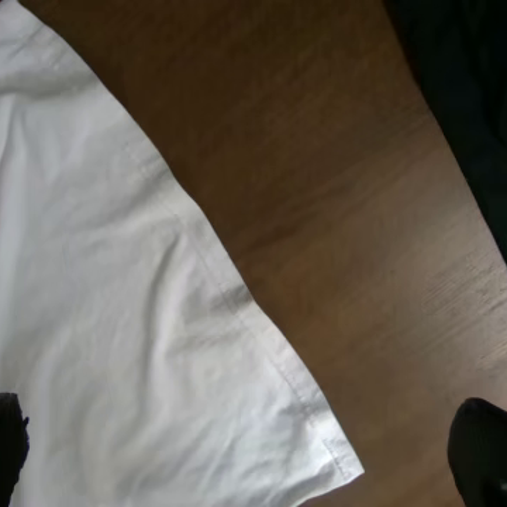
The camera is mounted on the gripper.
left-right and up-down from the tool axis to the T-shirt @ (326, 451) (centimeters): 7.4 to the right; 24.4 down
remaining stroke from fingertips to the T-shirt @ (326, 451) (centimeters): 21.0
